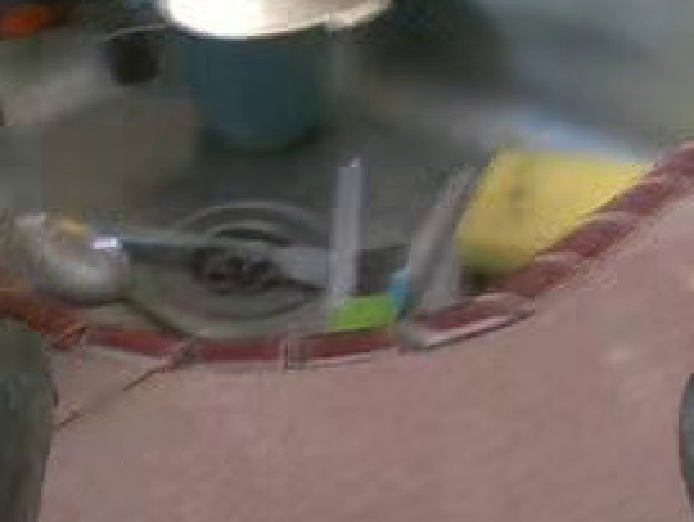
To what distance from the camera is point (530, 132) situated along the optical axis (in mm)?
505

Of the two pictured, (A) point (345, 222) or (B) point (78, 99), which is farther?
(B) point (78, 99)

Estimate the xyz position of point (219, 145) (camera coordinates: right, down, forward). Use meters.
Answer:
(-0.067, -0.060, 0.536)

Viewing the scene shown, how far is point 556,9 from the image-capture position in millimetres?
475

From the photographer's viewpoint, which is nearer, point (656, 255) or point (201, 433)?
point (201, 433)

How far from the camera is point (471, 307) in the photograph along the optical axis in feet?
0.635

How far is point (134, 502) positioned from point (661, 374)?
91 millimetres

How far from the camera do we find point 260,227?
48.2cm

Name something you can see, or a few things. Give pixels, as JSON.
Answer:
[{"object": "yellow sponge", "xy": [559, 207]}]

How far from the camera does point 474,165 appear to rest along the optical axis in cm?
50.7

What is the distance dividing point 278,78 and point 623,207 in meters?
0.316

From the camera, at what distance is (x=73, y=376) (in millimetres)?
179

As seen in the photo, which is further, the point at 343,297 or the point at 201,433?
the point at 343,297

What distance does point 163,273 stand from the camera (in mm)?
458

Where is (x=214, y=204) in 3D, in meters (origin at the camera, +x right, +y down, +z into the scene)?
(-0.065, -0.027, 0.497)

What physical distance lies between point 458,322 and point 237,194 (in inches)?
12.83

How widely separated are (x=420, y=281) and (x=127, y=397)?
0.935 ft

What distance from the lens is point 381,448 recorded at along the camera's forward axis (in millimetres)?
165
